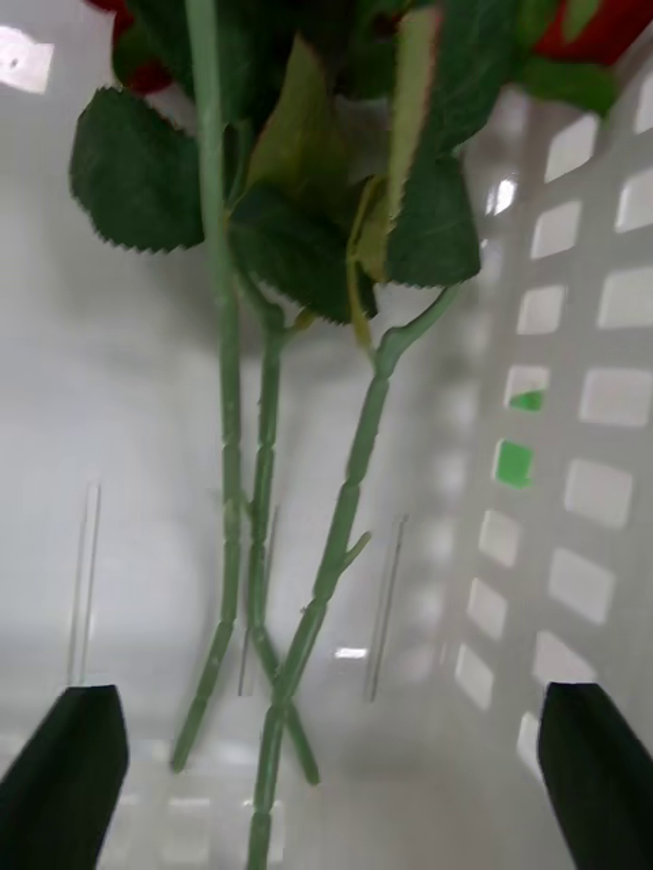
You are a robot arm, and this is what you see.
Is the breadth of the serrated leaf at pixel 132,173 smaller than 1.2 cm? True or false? False
